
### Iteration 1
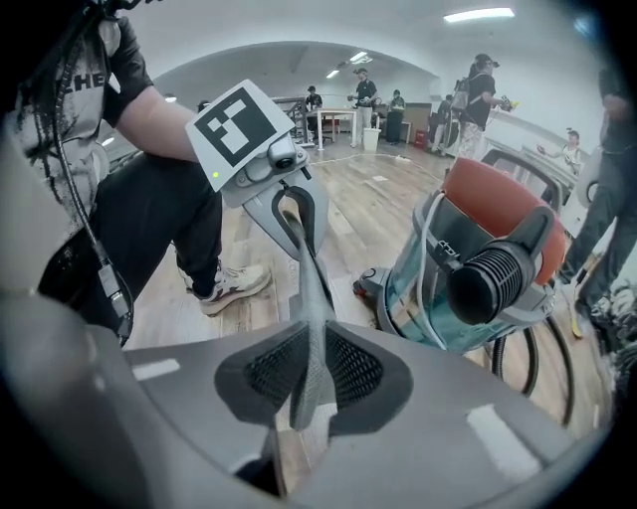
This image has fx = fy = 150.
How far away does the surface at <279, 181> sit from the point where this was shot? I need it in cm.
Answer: 15.9 cm
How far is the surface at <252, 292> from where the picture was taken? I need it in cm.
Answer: 47.6 cm
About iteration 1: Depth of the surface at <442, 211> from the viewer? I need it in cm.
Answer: 17.5 cm
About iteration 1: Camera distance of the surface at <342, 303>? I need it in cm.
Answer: 45.6 cm

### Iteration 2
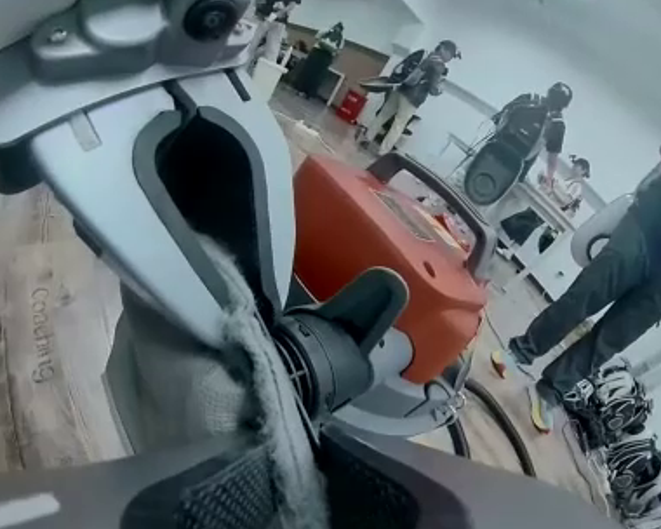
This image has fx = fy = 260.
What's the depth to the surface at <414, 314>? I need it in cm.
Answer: 17.1 cm
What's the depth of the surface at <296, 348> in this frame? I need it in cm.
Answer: 13.0 cm
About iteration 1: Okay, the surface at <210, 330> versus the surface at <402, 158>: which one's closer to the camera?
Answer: the surface at <210, 330>
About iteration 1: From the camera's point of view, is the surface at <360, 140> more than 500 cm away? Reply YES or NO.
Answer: NO
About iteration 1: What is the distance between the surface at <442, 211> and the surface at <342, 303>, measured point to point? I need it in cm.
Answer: 37.5 cm
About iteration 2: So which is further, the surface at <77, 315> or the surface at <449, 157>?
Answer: the surface at <449, 157>
